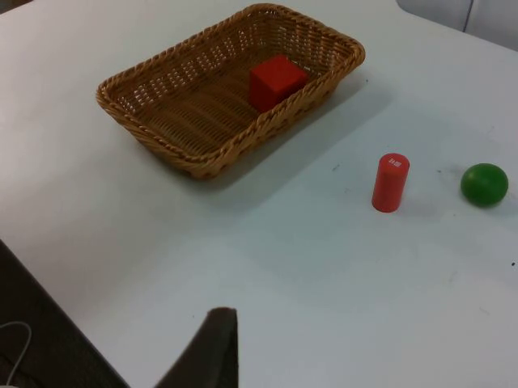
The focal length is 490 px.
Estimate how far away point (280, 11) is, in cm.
67.8
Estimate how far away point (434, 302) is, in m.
0.445
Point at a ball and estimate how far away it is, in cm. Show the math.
Position in the image: (484, 183)
Edge pixels: (484, 163), (484, 206)
Size in pixels = 206 − 163 = 43 px
Actual size ≈ 4.4 cm
Depth = focal length × actual size / size in pixels = 490 × 4.4 / 43 = 50.1 cm
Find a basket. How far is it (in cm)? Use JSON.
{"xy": [180, 101], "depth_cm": 64.2}
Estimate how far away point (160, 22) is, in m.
0.805
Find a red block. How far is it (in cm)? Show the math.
Position in the image: (276, 78)
Edge pixels: (249, 97), (295, 65)
Size in pixels = √((295 − 249)² + (97 − 65)²) = 56 px
Actual size ≈ 6.7 cm
Depth = focal length × actual size / size in pixels = 490 × 6.7 / 56 = 58.6 cm
